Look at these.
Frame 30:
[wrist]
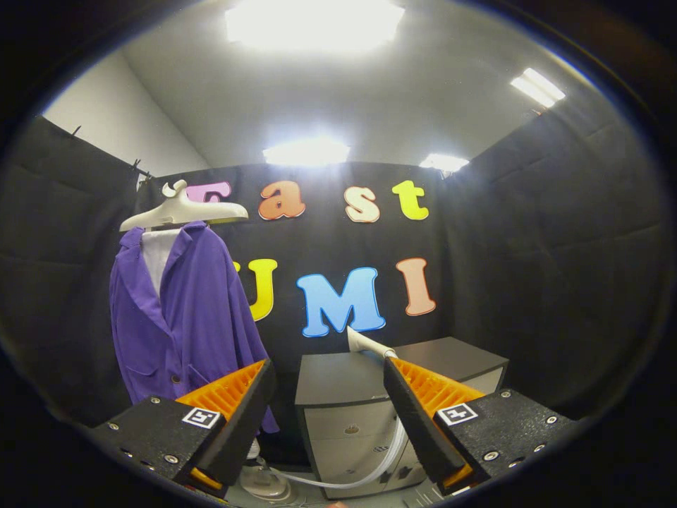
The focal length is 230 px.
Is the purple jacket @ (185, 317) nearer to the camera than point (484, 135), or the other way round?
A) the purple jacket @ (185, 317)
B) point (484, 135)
A
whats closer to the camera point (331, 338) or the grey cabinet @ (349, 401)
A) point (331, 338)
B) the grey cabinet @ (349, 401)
B
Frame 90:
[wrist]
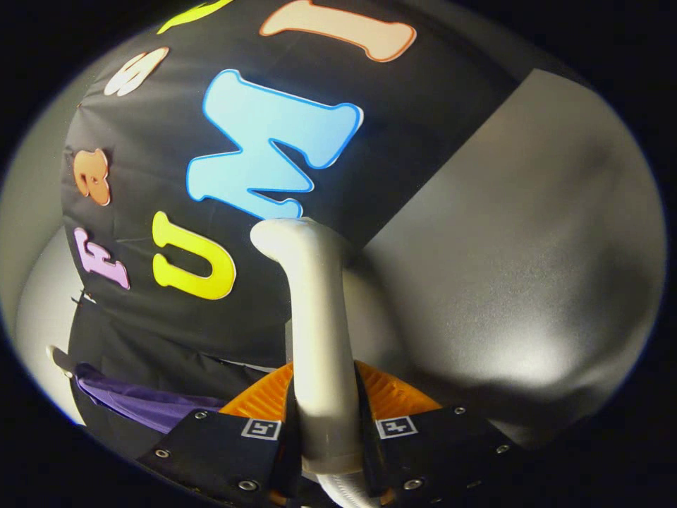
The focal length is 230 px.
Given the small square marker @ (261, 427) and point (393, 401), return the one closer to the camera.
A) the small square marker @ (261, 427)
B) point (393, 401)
A
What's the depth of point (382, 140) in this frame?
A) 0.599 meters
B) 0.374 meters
B
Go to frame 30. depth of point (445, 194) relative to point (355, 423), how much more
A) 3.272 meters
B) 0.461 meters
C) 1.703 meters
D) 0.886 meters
D
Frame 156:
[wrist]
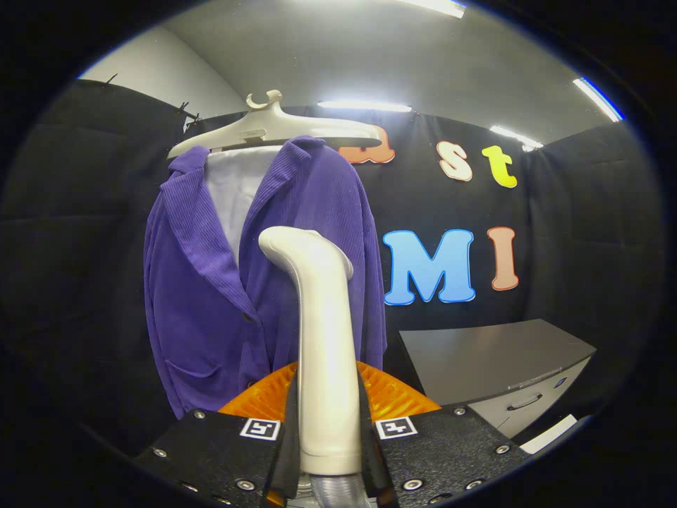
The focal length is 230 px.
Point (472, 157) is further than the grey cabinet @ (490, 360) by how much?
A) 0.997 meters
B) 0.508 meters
B
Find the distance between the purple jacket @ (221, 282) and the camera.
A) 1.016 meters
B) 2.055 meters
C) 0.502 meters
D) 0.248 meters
D
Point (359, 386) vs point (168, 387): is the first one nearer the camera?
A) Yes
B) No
A
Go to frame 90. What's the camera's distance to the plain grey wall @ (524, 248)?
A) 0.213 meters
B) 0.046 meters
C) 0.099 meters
C
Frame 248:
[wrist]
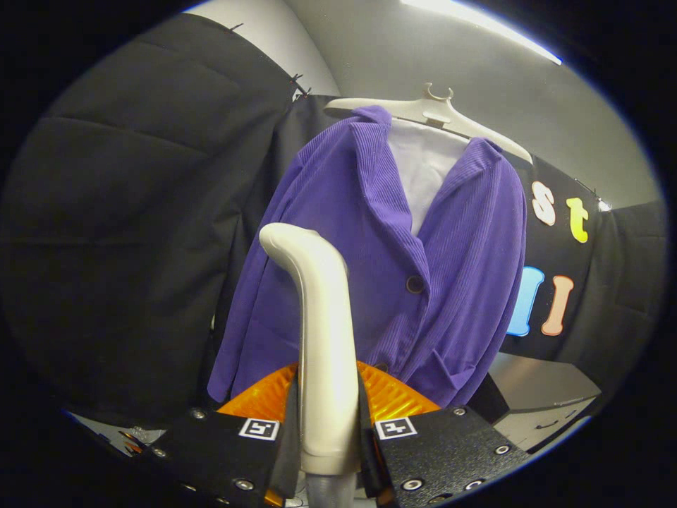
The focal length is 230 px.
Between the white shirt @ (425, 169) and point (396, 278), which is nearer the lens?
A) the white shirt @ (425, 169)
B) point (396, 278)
B
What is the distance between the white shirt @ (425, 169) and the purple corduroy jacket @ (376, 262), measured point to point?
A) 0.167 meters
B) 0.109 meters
A
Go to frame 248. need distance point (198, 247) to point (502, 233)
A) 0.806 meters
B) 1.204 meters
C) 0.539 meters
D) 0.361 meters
A
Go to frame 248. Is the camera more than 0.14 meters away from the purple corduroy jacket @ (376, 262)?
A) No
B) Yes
B
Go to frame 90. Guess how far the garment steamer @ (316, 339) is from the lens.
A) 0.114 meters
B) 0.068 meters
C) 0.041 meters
A
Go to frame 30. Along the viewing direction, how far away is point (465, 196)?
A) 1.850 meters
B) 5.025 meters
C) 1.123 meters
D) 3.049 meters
C
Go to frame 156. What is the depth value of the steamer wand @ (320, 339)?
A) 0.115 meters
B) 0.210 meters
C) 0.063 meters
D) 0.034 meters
A
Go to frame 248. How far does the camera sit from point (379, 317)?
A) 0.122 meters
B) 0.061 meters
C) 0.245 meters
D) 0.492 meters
C
